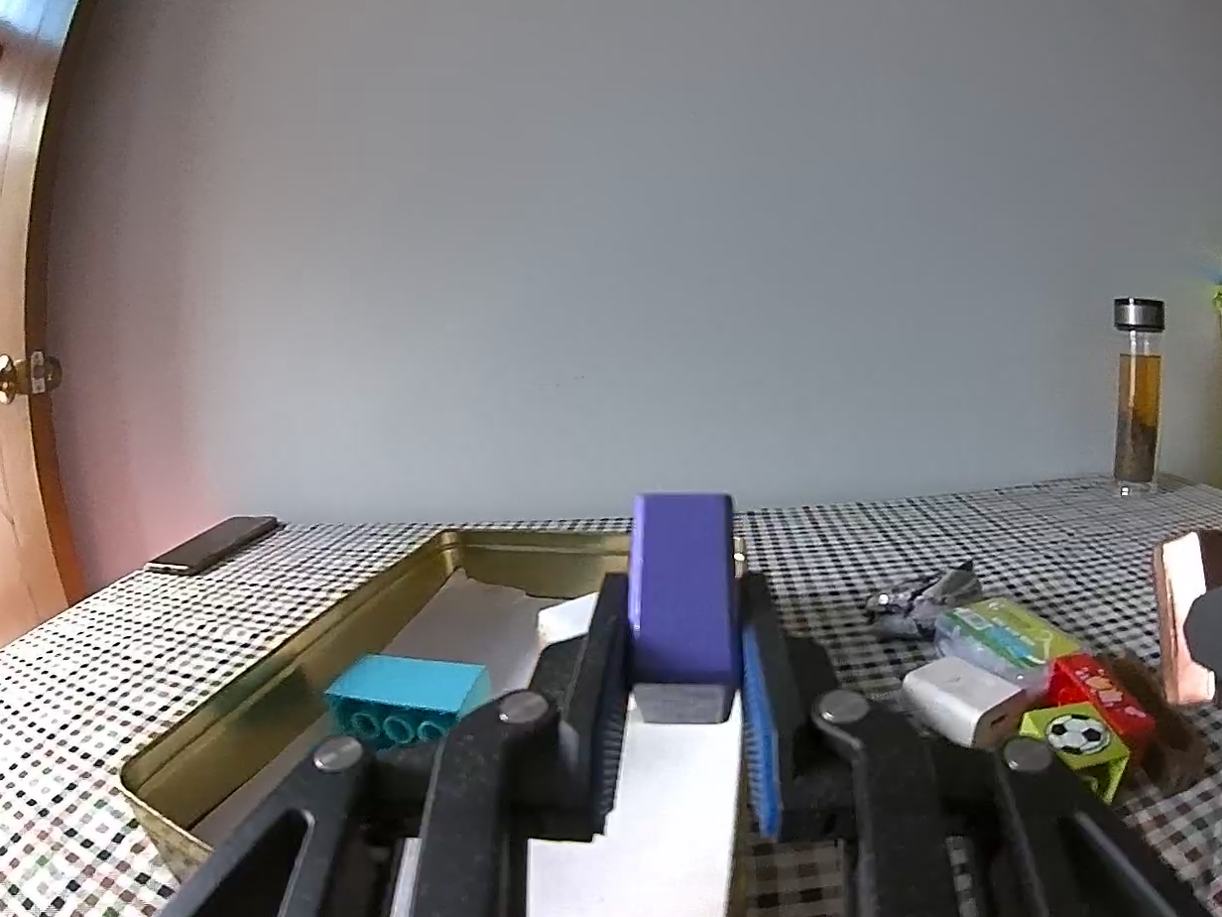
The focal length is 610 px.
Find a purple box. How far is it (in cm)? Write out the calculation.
Position in the image: (679, 573)
Edge pixels: (630, 601), (734, 596)
Apparent size = √((734 - 630)² + (601 - 596)²) = 104 px
True size ≈ 1.8 cm
Depth = focal length · true size / apparent size = 610 · 1.8 / 104 = 10.6 cm
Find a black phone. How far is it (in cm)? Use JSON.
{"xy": [211, 546], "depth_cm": 44.7}
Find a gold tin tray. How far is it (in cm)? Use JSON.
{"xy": [371, 617], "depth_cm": 27.9}
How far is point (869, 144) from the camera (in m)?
0.553
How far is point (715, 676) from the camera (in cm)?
9.5
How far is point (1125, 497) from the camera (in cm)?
53.2
